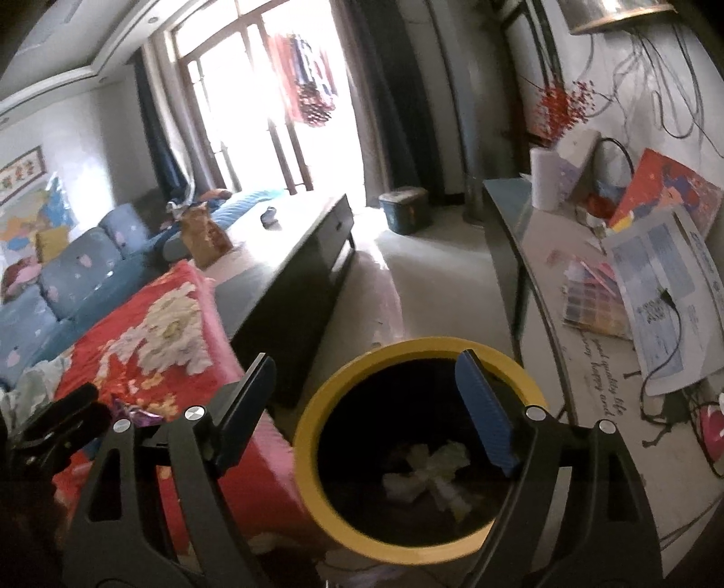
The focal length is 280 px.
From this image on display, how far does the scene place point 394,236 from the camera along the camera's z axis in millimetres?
1788

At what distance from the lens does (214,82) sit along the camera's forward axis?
188.0cm

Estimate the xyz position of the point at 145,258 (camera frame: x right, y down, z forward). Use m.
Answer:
(-1.819, -0.244, 1.804)

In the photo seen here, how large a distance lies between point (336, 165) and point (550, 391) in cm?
266.9

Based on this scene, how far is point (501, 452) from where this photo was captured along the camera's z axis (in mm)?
62

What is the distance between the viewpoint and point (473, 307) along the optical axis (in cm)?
109.0

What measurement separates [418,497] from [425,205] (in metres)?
1.658

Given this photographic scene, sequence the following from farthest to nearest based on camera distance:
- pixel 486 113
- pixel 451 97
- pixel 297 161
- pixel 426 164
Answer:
pixel 297 161
pixel 426 164
pixel 451 97
pixel 486 113

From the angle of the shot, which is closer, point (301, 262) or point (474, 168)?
point (301, 262)

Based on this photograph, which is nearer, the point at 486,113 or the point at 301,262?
the point at 301,262

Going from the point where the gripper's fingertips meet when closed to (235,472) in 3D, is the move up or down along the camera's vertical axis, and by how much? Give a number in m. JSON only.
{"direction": "down", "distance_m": 0.121}

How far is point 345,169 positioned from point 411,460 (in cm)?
264.2

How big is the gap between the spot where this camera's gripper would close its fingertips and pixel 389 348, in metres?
0.226

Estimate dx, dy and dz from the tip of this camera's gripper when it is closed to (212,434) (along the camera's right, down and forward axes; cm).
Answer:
(-4.3, 0.5, -6.7)

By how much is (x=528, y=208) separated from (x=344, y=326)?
0.862 metres

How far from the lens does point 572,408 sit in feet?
0.881

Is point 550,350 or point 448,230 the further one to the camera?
point 448,230

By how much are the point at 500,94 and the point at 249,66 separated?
2067mm

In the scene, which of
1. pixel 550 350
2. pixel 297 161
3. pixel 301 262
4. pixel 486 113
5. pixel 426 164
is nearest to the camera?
pixel 550 350

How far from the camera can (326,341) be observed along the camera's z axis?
1151 mm

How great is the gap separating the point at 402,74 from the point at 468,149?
0.672 meters

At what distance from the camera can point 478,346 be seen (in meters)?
0.311

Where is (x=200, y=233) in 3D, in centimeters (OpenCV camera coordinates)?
(-67.2, -22.4, 100.2)

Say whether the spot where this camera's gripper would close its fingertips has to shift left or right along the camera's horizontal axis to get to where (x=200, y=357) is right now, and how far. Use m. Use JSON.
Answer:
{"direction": "left", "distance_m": 0.217}

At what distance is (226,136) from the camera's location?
7.354ft

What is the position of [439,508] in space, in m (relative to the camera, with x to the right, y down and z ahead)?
(0.119, 0.342, 0.320)

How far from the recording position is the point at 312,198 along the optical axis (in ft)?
4.943
